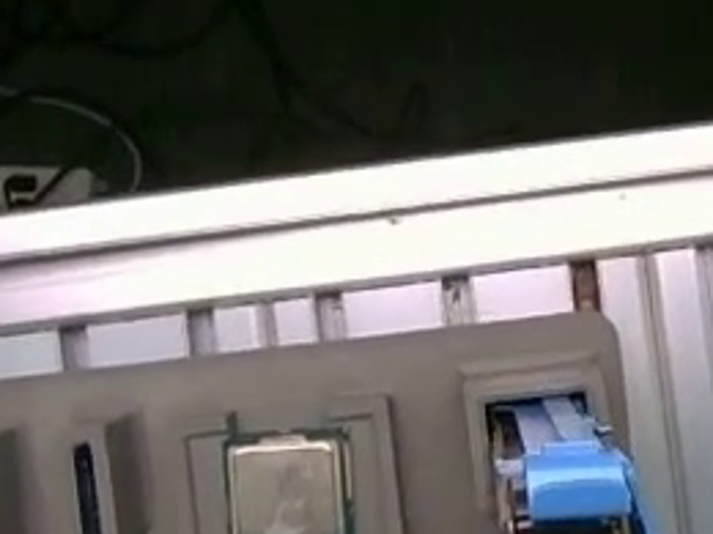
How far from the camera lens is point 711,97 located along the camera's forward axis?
113.4 centimetres

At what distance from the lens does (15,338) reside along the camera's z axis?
1.164 ft

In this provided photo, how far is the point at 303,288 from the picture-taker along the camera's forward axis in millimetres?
344

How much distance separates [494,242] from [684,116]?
0.875 m

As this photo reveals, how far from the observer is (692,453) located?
32.7 centimetres

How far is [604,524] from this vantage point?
0.598 ft

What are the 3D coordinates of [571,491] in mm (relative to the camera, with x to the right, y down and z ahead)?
(36, 37, 177)

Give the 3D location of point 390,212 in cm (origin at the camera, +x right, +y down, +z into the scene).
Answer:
(1.1, -1.7, 34.0)

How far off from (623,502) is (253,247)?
0.191m

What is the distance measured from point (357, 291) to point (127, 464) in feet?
0.274

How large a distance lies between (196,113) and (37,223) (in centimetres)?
87.1

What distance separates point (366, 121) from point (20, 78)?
378 mm

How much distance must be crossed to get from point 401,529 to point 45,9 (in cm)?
104.0

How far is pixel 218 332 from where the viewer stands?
1.137ft

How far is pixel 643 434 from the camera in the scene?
329 mm

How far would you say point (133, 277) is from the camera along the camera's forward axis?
13.84 inches

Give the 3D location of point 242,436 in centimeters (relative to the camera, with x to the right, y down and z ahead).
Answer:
(-3.2, 5.0, 32.7)

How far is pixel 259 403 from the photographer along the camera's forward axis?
1.096ft
